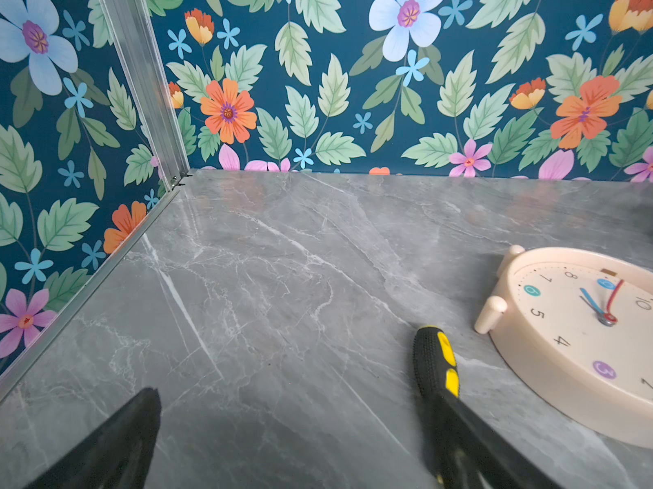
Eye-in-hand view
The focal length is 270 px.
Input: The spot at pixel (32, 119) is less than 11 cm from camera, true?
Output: no
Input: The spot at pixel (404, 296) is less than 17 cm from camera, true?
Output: no
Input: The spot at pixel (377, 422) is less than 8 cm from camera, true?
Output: no
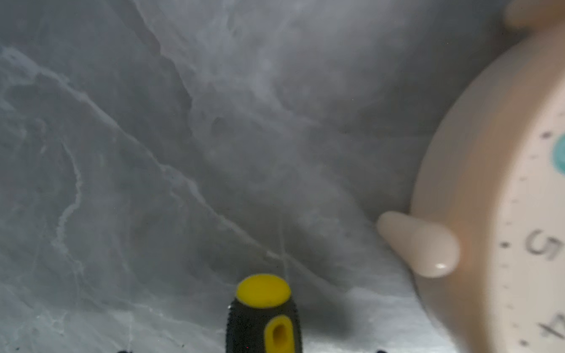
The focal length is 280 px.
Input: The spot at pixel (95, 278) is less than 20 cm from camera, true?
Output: yes
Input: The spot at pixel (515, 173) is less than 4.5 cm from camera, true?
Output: no
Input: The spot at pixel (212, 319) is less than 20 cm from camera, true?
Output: yes
